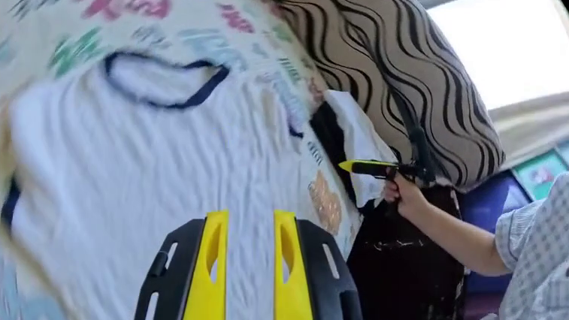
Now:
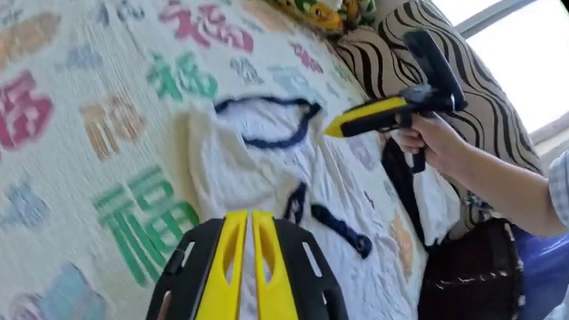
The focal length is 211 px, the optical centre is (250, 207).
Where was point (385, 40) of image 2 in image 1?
[334, 3]
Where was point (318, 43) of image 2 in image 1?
[258, 3]
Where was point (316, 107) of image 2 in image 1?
[225, 69]
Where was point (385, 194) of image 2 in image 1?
[309, 155]
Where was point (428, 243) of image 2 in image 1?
[360, 204]
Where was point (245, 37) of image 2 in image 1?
[163, 3]
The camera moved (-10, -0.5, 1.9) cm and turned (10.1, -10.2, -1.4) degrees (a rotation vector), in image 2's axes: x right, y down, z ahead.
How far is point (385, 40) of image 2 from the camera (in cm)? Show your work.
Match in image 1: (334, 3)
Lens distortion: too large to triangulate
Depth ≈ 57.1 cm
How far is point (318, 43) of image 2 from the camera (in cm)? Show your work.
Match in image 1: (258, 3)
Lens distortion: too large to triangulate
Depth ≈ 60.5 cm
